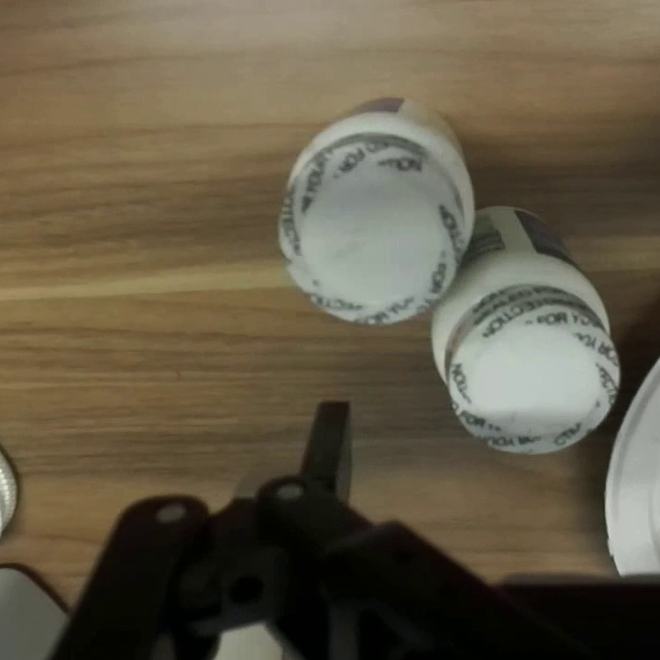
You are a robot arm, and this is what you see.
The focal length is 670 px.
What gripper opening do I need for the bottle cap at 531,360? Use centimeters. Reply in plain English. Approximately 3.8 centimeters.
